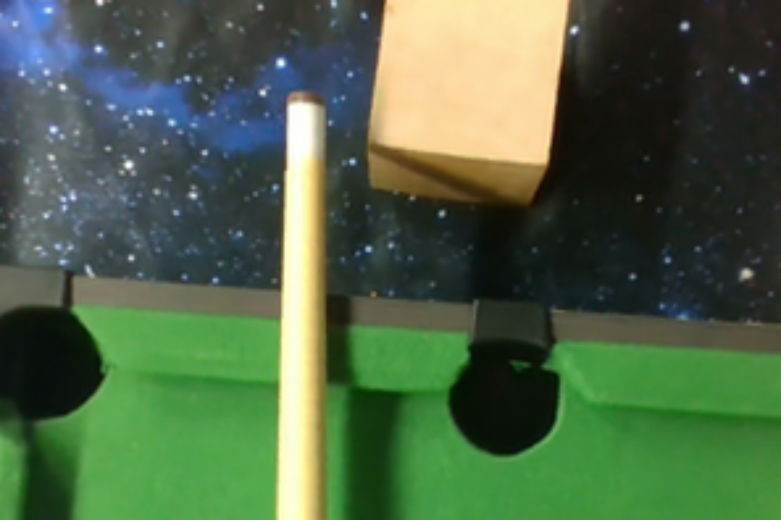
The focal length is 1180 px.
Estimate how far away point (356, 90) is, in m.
0.435
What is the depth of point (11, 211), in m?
0.430
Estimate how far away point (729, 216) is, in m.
0.433
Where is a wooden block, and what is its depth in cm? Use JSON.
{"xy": [474, 22], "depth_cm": 37.7}
